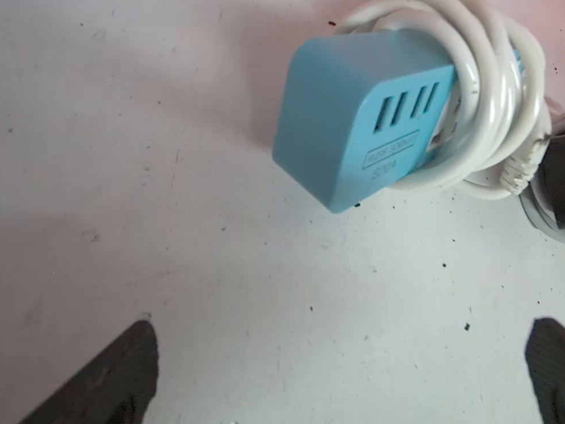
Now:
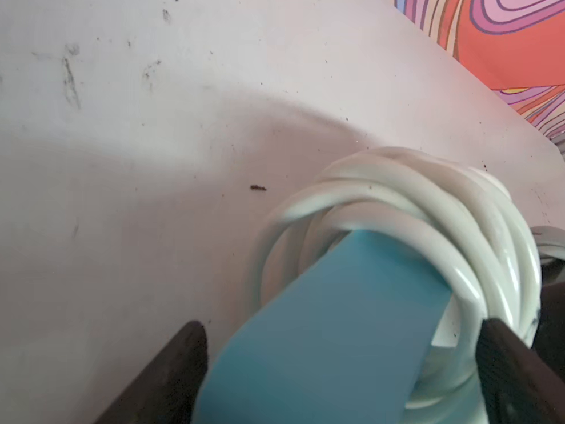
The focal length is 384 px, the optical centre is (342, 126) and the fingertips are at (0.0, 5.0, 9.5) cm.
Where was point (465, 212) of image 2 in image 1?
[474, 18]
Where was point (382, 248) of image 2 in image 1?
[411, 39]
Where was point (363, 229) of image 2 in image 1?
[400, 28]
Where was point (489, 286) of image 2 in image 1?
[483, 67]
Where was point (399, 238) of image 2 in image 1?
[423, 29]
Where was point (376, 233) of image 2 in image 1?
[408, 29]
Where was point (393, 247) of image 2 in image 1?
[419, 37]
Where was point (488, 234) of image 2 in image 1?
[490, 35]
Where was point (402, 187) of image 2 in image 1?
[431, 0]
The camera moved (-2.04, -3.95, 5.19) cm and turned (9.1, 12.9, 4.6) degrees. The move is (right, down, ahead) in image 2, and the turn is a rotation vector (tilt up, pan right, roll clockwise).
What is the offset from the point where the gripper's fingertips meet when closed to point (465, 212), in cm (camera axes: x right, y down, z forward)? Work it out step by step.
In image 1: (474, 18)
Lens distortion: small, but non-square pixels can throw off triangulation
Estimated depth ≈ 11.1 cm
Right of the camera ≈ 3.6 cm
Down from the camera ≈ 2.3 cm
From the fingertips = (right, down, depth) - fingertips = (3.6, 2.3, 11.1) - (0.0, 5.0, 9.5) = (3.6, -2.7, 1.6) cm
Would the fingertips close on that exact spot? no
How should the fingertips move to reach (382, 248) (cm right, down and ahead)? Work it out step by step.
In image 1: (411, 39)
Lens distortion: small, but non-square pixels can throw off triangulation
Estimated depth ≈ 10.8 cm
Right of the camera ≈ 1.1 cm
Down from the camera ≈ 3.2 cm
From the fingertips = (right, down, depth) - fingertips = (1.1, 3.2, 10.8) - (0.0, 5.0, 9.5) = (1.1, -1.8, 1.3) cm
Would the fingertips close on that exact spot? no
